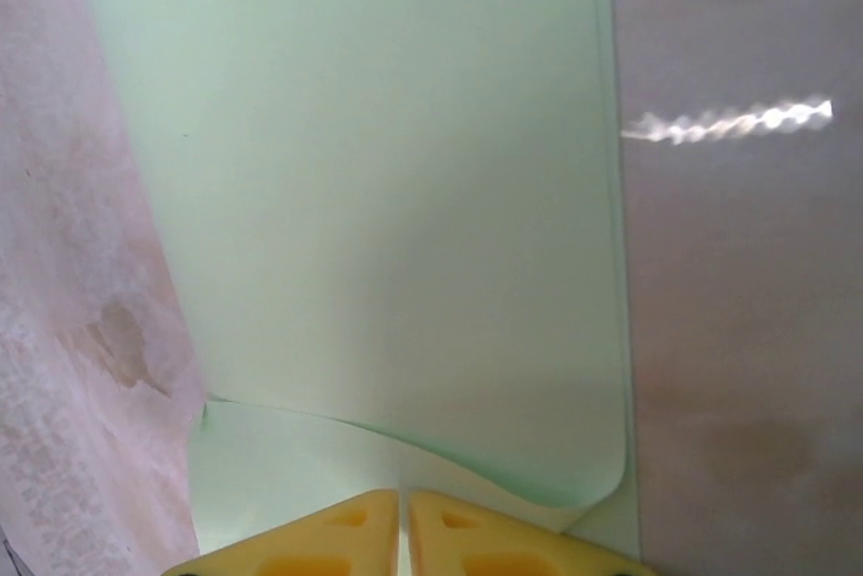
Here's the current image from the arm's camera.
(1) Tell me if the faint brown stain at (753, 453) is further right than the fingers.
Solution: Yes
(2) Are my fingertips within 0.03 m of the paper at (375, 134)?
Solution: No
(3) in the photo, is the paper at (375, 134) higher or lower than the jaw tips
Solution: Higher
